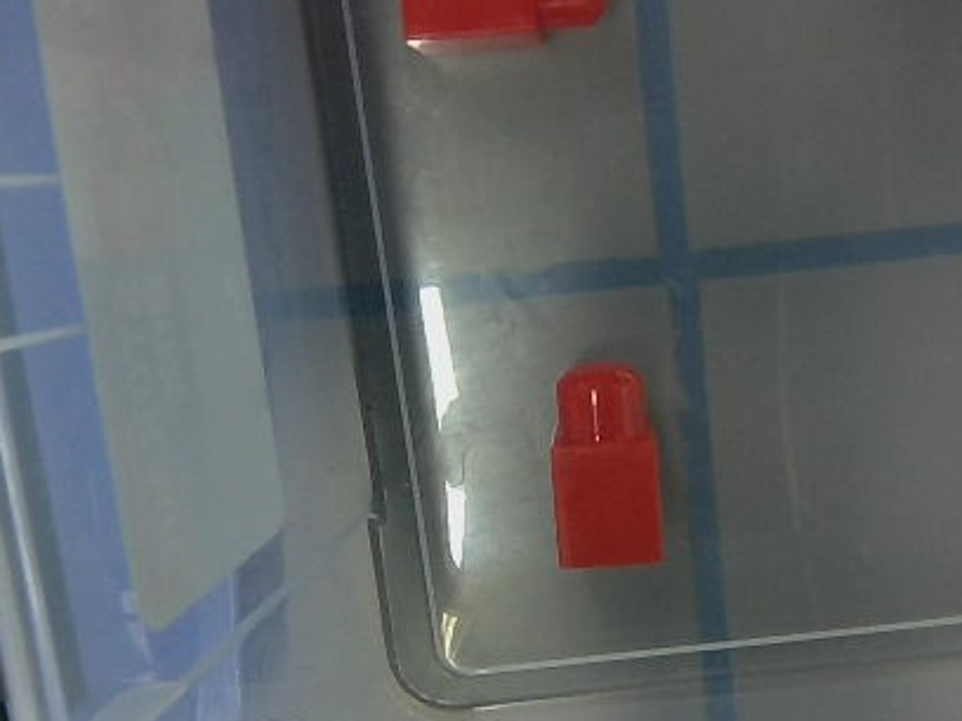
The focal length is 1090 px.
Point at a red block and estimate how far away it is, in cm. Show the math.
Location: (609, 500)
Endpoints: (601, 365), (610, 565)
Apparent span = √((610 - 601)² + (565 - 365)²) = 200 px
True span ≈ 5.9 cm
Depth = focal length · true span / apparent span = 1090 · 5.9 / 200 = 32.2 cm
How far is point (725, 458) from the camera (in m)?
0.35
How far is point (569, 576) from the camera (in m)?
0.36
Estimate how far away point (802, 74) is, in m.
0.33
